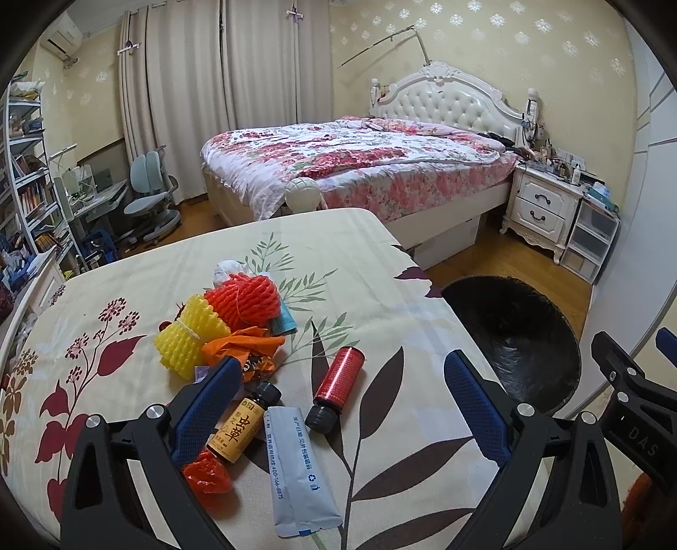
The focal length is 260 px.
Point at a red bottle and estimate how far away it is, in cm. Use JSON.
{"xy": [338, 387], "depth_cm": 17.8}
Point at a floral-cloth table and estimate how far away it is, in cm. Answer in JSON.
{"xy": [381, 270], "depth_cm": 32.3}
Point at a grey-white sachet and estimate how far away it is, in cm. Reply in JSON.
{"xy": [295, 465], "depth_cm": 13.3}
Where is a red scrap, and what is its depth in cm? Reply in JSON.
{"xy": [207, 476], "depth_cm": 11.3}
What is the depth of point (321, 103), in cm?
271.6
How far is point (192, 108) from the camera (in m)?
1.908
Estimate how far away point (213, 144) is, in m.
1.548
